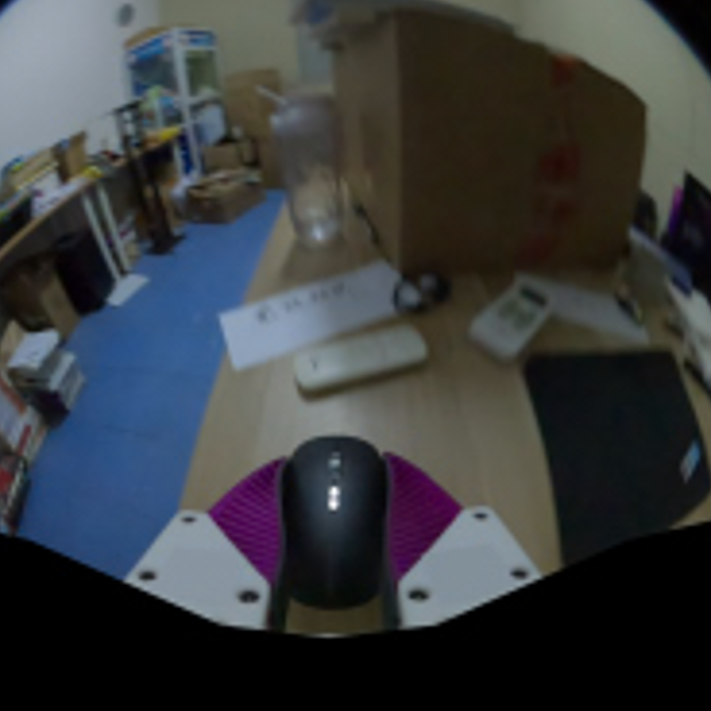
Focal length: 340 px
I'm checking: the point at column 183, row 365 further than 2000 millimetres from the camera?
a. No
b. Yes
a

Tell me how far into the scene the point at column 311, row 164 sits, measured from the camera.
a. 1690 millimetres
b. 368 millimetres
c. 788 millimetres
b

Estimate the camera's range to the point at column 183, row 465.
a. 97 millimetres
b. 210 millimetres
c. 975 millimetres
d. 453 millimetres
c

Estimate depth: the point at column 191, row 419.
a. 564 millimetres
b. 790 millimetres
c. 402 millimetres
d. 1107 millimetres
d

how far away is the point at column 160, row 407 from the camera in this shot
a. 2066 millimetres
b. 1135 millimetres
b

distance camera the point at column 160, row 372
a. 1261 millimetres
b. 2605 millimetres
a

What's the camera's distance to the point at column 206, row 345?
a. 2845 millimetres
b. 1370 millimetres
b

